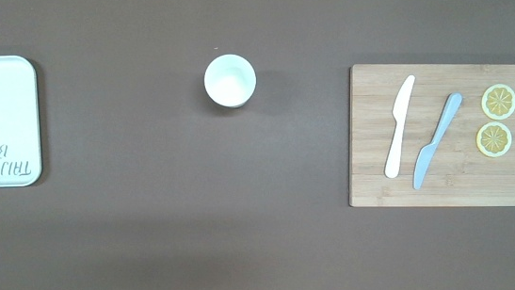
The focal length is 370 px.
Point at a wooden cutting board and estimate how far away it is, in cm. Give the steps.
Position in the image: (463, 177)
Edges: (449, 65), (449, 205)
Apparent size = 205 − 65 = 140 px
Real size ≈ 23.6 cm
Depth = focal length × real size ÷ apparent size = 370 × 23.6 ÷ 140 = 62.4 cm
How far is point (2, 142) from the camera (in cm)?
62.3
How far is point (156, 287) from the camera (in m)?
0.64
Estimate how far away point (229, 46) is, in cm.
61.8
